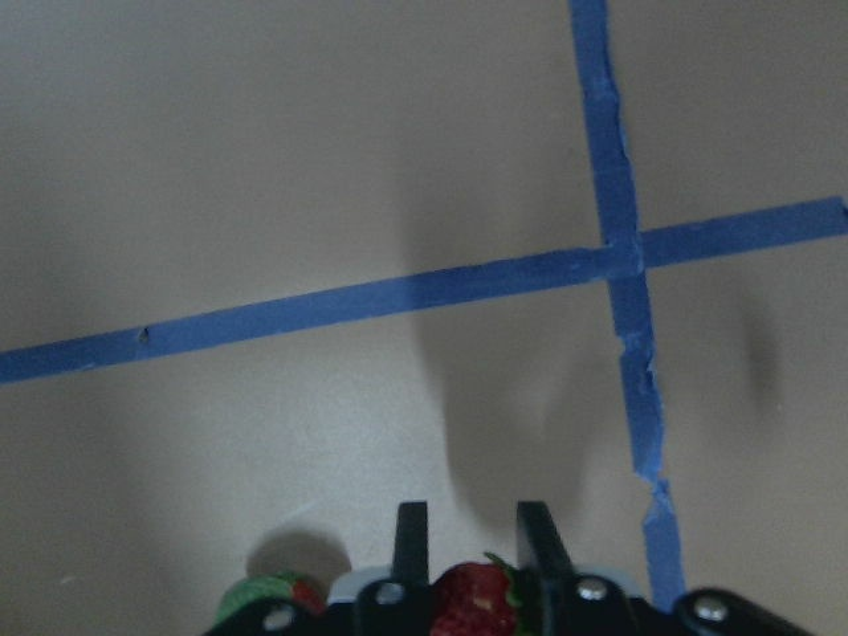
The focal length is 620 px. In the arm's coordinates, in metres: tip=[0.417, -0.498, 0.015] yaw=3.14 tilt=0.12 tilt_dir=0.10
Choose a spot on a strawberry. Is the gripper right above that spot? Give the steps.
Strawberry: pixel (484, 599)
Spot straight below the gripper: (472, 541)
Gap right in the image ≈ 0.004 m
Gap up in the image ≈ 0.002 m
Image right, in the arm's axes = (cos(yaw), sin(yaw)) = (cos(3.14), sin(3.14)) = (-1.000, 0.002)
Image up, in the arm's axes = (-sin(yaw), cos(yaw)) = (-0.002, -1.000)
Move = gap right × image right + gap up × image up = 0.004 × (-1.000, 0.002) + 0.002 × (-0.002, -1.000) = (-0.004, -0.002) m
Target = tip + move = (0.417, -0.498) + (-0.004, -0.002) = (0.413, -0.500) m
Length of the move = √((-0.004)² + (-0.002)²) = 0.004 m
Lined up (within 0.02 m)? 0.004 < 0.02, so yes
